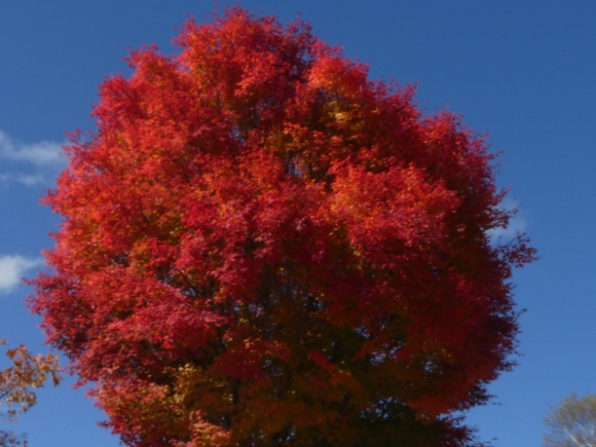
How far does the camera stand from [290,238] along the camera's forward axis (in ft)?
38.8

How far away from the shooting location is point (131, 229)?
1305 cm

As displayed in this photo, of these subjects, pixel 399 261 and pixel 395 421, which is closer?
pixel 399 261

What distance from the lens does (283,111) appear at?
47.9 ft

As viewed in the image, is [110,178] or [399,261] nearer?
[399,261]

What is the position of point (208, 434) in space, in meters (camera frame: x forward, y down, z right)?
(11.89, 3.25, -1.37)

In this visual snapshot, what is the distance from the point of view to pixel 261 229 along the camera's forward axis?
11.6 m

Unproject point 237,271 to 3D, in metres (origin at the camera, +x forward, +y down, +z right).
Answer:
(11.71, 0.72, -0.91)

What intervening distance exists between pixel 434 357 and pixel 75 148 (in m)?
7.64

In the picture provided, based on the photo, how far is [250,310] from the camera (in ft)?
43.3

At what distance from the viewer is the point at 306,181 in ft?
43.9

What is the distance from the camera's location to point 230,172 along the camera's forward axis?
1286 cm

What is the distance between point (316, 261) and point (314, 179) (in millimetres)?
2409

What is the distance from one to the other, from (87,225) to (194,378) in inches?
136

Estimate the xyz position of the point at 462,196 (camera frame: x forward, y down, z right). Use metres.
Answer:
(14.10, -0.47, 2.87)

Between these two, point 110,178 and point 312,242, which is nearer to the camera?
point 312,242

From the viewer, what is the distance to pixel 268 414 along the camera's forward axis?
12.2 m

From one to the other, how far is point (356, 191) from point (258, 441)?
4.85 m

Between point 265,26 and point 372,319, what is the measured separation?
6.32 metres

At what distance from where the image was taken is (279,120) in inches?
571

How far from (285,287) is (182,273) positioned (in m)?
1.75
